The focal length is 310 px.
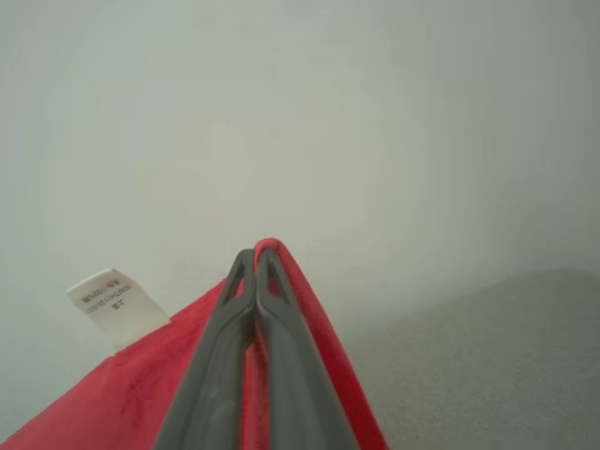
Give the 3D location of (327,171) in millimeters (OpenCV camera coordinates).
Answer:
(47, -95, 555)

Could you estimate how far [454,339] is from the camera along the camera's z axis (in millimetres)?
414

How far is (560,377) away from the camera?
0.32 meters

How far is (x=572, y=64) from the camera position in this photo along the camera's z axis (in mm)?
521

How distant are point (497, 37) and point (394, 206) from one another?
1.012ft

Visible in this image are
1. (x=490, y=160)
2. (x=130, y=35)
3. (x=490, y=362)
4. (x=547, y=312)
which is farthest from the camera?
(x=490, y=160)

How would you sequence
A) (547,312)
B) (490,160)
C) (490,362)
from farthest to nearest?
(490,160)
(547,312)
(490,362)

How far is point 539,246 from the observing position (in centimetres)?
61.2

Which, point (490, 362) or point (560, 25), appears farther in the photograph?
point (560, 25)

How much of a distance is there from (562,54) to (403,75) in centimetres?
25.6

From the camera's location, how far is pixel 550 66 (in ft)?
1.71

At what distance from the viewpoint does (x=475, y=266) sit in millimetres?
619

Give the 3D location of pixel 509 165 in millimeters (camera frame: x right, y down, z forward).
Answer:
(362, -103, 566)

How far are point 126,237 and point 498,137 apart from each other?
2.301 ft

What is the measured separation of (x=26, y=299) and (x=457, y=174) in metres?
0.90

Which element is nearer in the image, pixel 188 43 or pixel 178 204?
pixel 188 43

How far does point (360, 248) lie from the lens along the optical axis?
600 mm

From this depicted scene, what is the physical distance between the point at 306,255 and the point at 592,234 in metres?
0.53

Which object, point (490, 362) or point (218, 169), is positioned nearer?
point (490, 362)

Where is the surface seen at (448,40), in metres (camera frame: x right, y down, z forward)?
(0.234, -0.293, 0.503)

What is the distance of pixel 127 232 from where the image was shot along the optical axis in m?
0.57

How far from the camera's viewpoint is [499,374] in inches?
13.58

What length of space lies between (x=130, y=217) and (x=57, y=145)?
18.8cm
